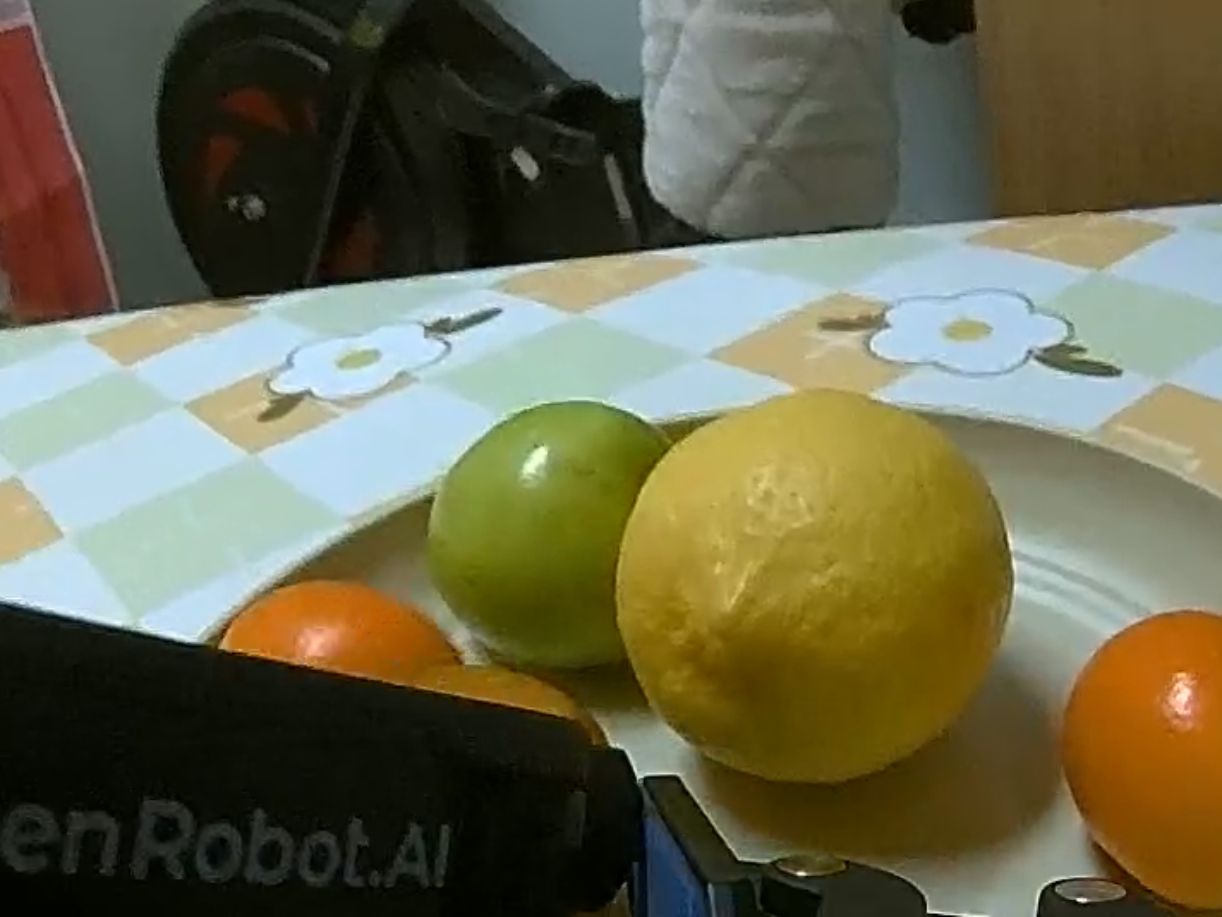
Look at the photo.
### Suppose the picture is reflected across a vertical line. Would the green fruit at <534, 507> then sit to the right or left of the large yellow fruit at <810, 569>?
right

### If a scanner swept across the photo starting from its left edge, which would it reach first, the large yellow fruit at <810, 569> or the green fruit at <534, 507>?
the green fruit

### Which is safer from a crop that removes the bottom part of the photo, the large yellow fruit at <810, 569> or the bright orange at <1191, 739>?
the large yellow fruit

